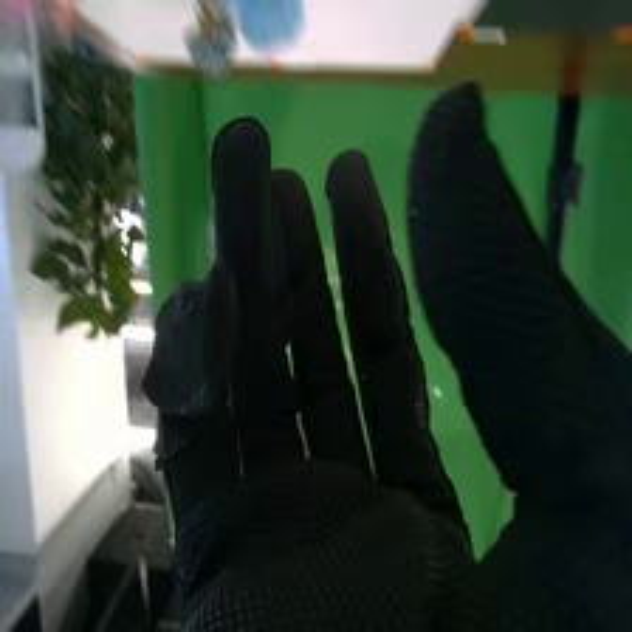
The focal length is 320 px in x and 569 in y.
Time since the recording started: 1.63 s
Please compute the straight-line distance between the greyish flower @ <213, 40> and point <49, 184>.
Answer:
about 297 cm
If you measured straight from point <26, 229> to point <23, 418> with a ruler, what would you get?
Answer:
about 78 cm
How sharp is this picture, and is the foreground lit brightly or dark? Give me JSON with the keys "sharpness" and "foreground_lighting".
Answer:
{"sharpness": "soft and blurry", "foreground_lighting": "dark, almost a silhouette"}
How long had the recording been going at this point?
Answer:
The recording had been going for 1.63 s.
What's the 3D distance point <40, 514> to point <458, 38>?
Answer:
about 331 cm
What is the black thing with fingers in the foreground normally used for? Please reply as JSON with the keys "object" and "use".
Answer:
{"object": "black glove-like hand", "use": "gripping and handling things"}
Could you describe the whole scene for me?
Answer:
A dark, textured hand with fingers fills the foreground, seen against a bright green surface. Leafy green foliage hangs at the left beside pale, brightly lit surfaces, and blurry pale blue and greyish shapes show along the top.
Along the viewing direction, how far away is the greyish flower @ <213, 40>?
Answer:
about 22 cm
